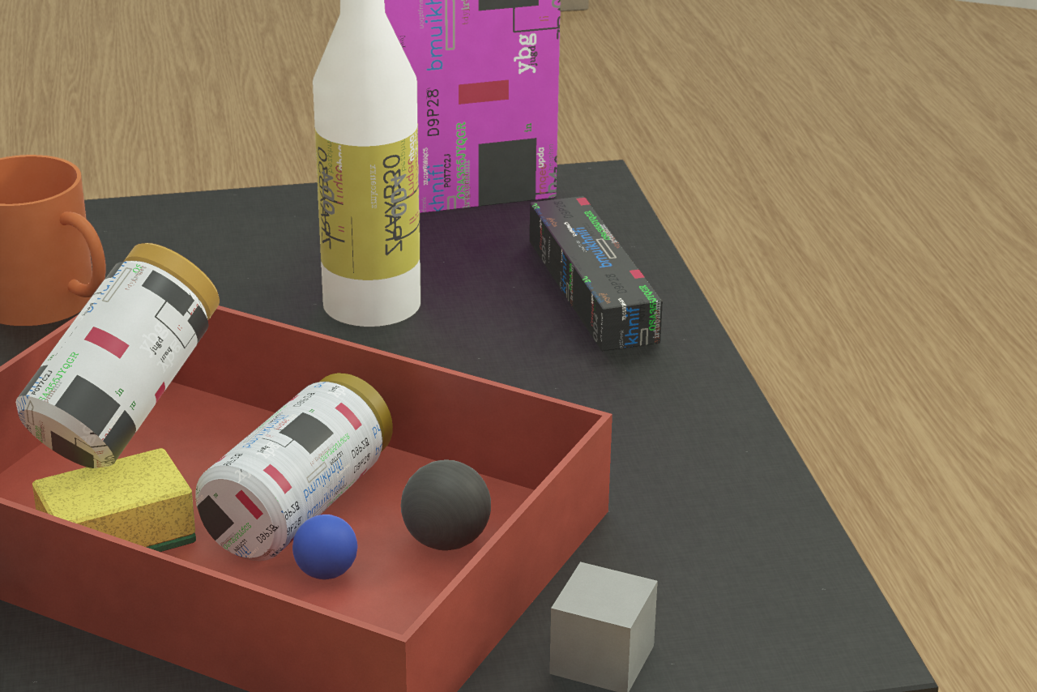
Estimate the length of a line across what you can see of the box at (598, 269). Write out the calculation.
True span ≈ 5.7 cm
Endpoints: (564, 293), (625, 252)
Span in the image = √((625 − 564)² + (293 − 252)²) = 73 px
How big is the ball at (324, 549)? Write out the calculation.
True span ≈ 3.9 cm
Endpoints: (324, 514), (324, 578)
Span in the image = 578 − 514 = 64 px
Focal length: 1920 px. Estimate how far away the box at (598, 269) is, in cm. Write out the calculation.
Distance = focal length × true span ÷ span in the image = 1920 × 5.7 ÷ 73 = 149.9 cm
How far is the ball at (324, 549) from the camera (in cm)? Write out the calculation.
Distance = focal length × true span ÷ span in the image = 1920 × 3.9 ÷ 64 = 117.0 cm
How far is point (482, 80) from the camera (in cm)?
159.3
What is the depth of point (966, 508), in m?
2.68
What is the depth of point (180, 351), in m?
1.21
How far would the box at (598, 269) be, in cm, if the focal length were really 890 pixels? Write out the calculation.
Distance = focal length × true span ÷ span in the image = 890 × 5.7 ÷ 73 = 69.5 cm
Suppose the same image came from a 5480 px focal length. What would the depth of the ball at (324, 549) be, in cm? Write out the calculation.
Distance = focal length × true span ÷ span in the image = 5480 × 3.9 ÷ 64 = 333.9 cm
